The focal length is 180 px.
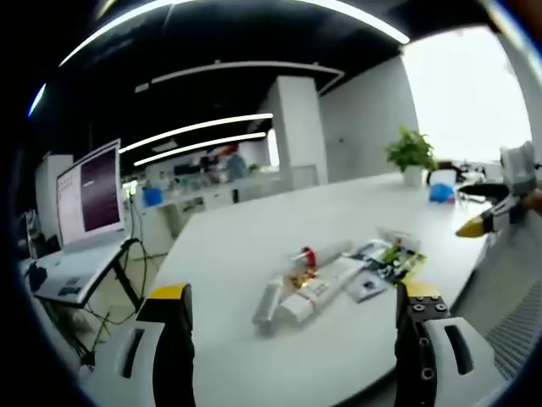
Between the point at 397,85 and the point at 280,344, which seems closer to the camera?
the point at 280,344

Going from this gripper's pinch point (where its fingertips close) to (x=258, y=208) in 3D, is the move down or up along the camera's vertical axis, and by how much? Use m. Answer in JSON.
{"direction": "up", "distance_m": 0.055}

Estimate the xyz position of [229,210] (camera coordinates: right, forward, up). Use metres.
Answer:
(-0.345, 1.003, -0.010)

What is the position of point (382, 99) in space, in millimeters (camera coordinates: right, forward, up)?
(1391, 2047, 1623)

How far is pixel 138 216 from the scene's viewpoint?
6.111 feet

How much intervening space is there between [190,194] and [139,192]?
866mm

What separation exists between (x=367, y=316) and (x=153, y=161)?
637.0 centimetres

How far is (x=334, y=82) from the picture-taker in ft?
8.958

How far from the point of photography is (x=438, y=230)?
373 millimetres

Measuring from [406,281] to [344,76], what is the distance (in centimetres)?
342.8

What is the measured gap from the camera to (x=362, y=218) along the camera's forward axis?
1.900 feet

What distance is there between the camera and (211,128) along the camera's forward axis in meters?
4.781

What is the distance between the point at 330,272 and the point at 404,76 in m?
2.729

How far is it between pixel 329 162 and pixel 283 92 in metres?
1.721

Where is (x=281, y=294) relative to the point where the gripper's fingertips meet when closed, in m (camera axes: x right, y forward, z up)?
(-0.009, 0.139, -0.085)

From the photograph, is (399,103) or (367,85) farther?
(367,85)

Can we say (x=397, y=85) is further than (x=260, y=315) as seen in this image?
Yes

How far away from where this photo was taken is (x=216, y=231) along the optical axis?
2.209 ft

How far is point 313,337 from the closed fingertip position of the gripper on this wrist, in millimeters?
142

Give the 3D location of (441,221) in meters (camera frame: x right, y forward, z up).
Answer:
(0.478, 0.411, -0.040)

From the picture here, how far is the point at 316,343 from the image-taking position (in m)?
0.181

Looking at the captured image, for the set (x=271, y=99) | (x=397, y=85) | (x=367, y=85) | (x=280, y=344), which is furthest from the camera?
(x=271, y=99)

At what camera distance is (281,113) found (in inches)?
102.32

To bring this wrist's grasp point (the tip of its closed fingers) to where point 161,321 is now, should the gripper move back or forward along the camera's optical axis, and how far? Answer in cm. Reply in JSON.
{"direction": "back", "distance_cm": 6.8}

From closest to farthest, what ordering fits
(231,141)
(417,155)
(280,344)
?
(280,344)
(417,155)
(231,141)

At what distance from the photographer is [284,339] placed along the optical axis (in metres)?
0.195

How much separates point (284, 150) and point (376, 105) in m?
1.686
